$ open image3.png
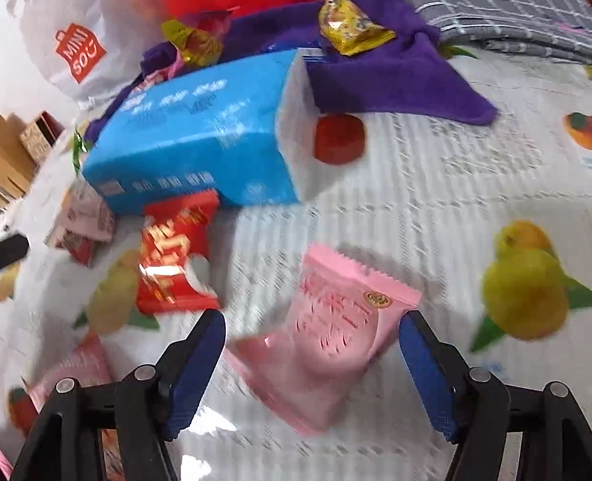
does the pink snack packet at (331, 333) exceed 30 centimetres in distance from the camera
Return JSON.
{"answer": false}
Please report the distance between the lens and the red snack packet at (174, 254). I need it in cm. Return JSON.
{"answer_cm": 14.7}
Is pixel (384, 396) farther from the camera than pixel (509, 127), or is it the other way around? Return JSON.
{"answer": "pixel (509, 127)"}
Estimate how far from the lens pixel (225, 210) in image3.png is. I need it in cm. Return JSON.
{"answer_cm": 18.2}
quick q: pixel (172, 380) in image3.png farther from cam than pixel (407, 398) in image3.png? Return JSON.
{"answer": false}
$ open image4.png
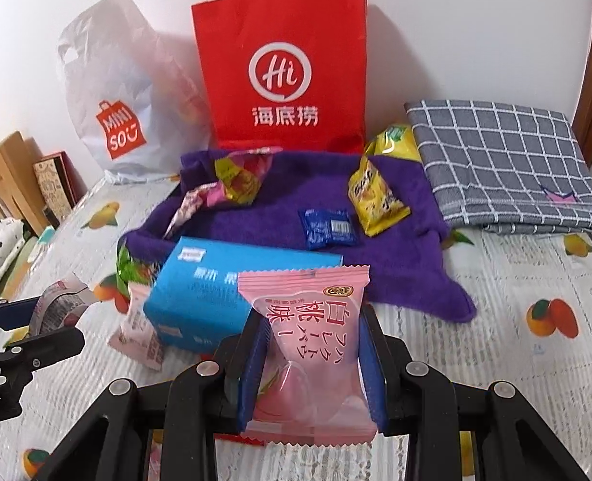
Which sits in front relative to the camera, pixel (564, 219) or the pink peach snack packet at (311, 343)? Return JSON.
{"answer": "pink peach snack packet at (311, 343)"}
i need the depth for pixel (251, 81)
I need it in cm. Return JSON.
{"answer_cm": 35.8}
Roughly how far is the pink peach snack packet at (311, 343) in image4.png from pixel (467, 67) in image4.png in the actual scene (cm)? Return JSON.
{"answer_cm": 50.8}
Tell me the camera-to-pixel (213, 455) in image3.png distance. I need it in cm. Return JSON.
{"answer_cm": 10.9}
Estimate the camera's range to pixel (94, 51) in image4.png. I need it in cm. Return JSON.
{"answer_cm": 27.4}
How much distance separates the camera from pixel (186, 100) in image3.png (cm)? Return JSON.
{"answer_cm": 15.4}
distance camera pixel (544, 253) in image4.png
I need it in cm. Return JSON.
{"answer_cm": 28.6}
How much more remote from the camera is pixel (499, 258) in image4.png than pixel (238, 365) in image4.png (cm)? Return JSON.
{"answer_cm": 21.1}
